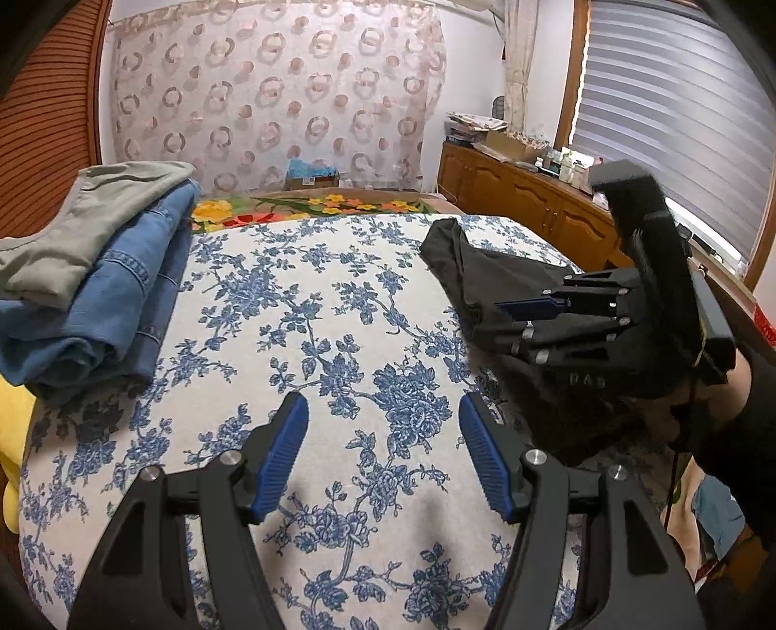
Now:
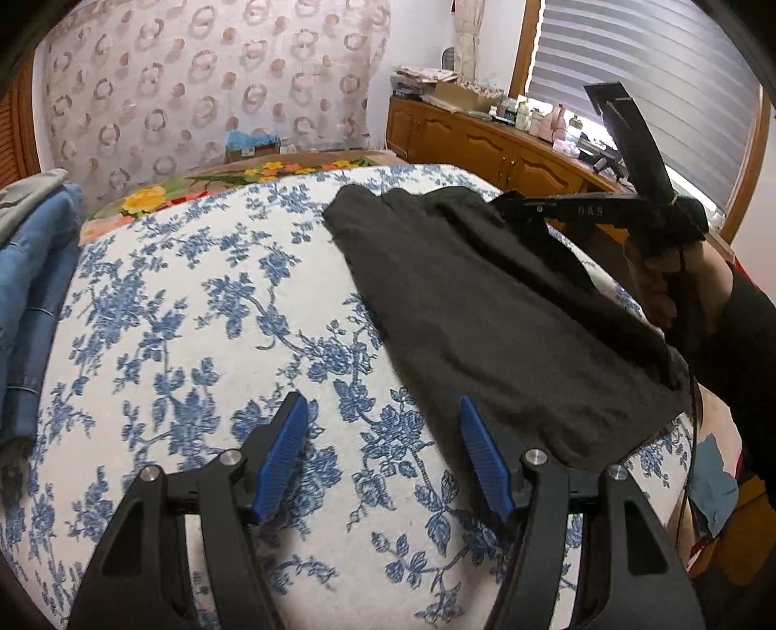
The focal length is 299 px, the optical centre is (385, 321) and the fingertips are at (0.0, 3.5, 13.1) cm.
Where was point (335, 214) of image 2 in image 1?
[429, 249]
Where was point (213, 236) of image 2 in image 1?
[331, 251]
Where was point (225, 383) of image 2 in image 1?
[365, 352]
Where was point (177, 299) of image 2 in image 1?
[312, 292]
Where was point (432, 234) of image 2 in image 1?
[495, 272]
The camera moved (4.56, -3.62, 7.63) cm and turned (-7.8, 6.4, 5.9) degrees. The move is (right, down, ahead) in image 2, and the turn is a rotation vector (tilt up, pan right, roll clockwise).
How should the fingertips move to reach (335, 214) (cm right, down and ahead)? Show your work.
Same point in image 1: (429, 249)
Lens distortion: too large to triangulate
Depth: about 23.6 cm
Right of the camera: about -4.2 cm
Down from the camera: about -9.0 cm
From the fingertips = (right, down, depth) - fingertips = (-4.2, -9.0, 23.6) - (0.0, 3.5, 13.1) = (-4.2, -12.5, 10.5) cm
Between the fingers? no
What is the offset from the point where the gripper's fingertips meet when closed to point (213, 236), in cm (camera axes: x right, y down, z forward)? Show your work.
Same point in image 1: (331, 251)
Lens distortion: too large to triangulate
Depth: about 21.9 cm
Right of the camera: about -14.8 cm
Down from the camera: about -7.3 cm
From the fingertips = (right, down, depth) - fingertips = (-14.8, -7.3, 21.9) - (0.0, 3.5, 13.1) = (-14.8, -10.8, 8.8) cm
Between the fingers? no
